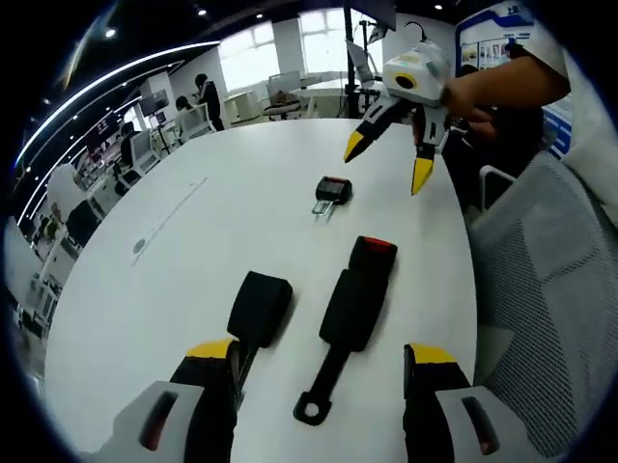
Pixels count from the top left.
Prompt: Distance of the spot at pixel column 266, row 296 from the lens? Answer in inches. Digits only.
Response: 7.6

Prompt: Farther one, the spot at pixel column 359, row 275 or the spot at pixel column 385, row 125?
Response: spot at pixel column 385, row 125

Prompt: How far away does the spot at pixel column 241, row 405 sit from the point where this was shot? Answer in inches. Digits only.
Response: 5.7

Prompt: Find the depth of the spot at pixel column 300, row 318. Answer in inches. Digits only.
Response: 8.0

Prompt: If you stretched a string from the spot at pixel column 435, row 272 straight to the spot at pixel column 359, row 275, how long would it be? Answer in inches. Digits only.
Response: 4.2

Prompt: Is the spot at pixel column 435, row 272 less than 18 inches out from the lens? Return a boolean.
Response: True

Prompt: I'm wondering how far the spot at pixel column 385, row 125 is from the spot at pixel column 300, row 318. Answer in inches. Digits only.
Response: 11.0

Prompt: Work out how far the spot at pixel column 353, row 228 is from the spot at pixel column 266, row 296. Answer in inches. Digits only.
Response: 5.9

